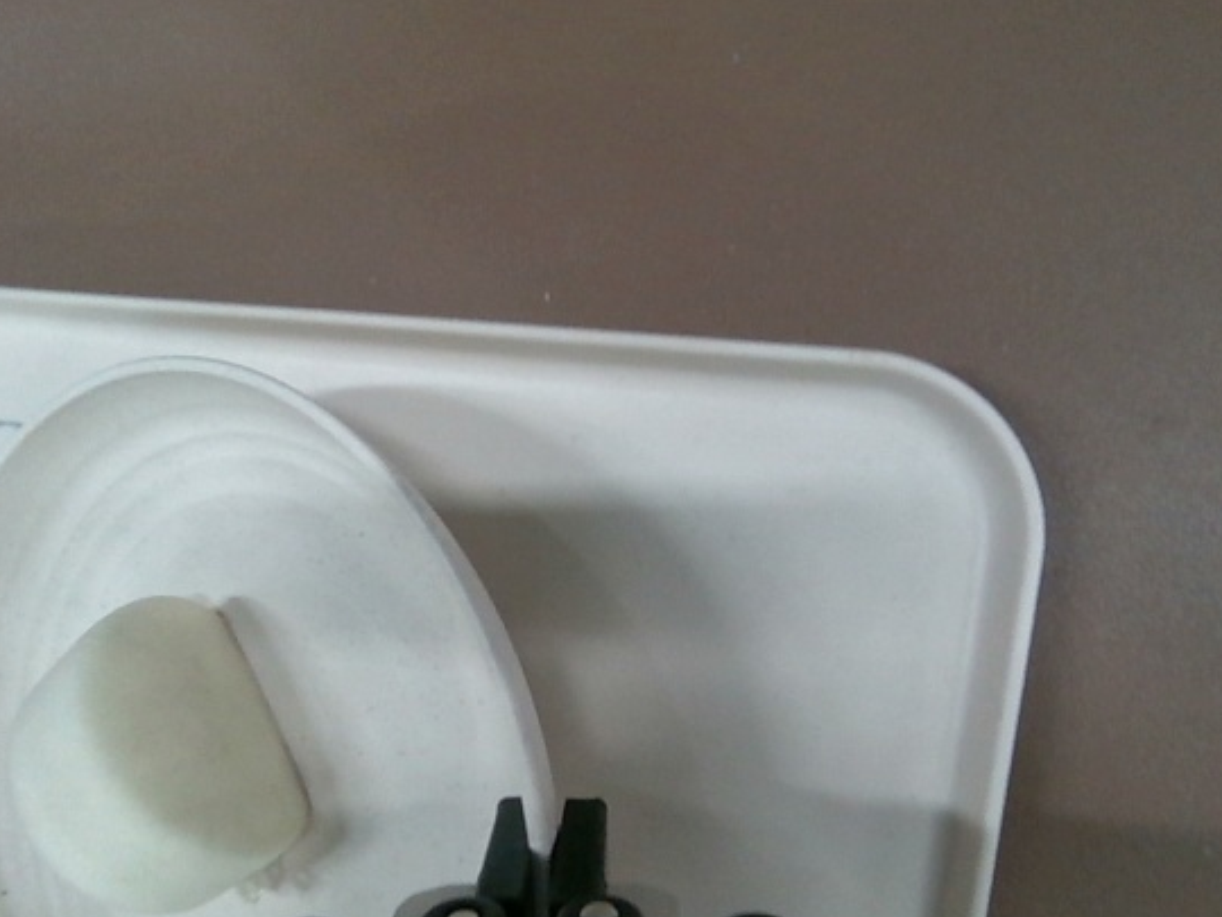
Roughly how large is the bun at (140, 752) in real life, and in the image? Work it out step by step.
Physical size ≈ 6.2 cm
Endpoints: (82, 635), (214, 900)
Size in pixels = √((214 − 82)² + (900 − 635)²) = 296 px
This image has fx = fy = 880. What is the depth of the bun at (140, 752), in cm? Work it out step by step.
Distance = focal length × physical size / size in pixels = 880 × 6.2 / 296 = 18.4 cm
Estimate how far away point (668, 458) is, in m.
0.188
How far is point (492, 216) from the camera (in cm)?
20.7
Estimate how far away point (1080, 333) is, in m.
0.168
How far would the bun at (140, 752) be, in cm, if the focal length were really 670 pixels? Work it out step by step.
Distance = focal length × physical size / size in pixels = 670 × 6.2 / 296 = 14.0 cm
